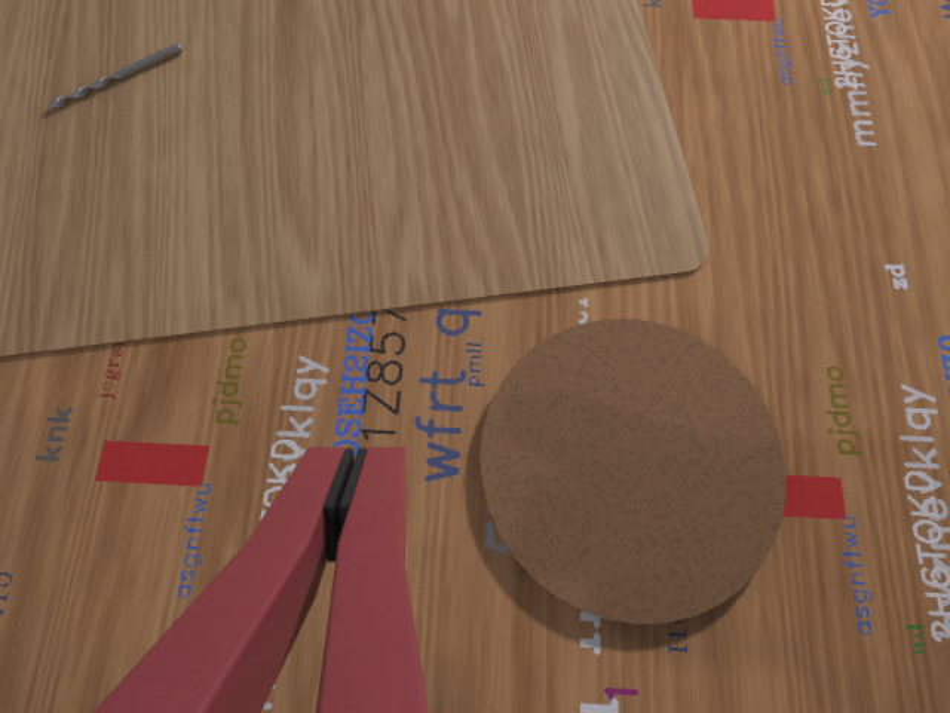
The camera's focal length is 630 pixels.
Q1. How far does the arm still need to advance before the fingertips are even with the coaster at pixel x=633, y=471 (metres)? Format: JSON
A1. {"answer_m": 0.052}

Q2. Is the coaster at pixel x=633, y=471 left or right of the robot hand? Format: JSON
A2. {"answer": "right"}

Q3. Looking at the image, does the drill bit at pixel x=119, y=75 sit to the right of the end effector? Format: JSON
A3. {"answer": false}

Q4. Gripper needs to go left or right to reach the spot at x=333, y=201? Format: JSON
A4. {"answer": "left"}

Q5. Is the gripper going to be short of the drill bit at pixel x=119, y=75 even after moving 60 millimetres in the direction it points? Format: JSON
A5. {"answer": true}

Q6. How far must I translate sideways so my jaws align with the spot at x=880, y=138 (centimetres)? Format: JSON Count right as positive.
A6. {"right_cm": 17.1}

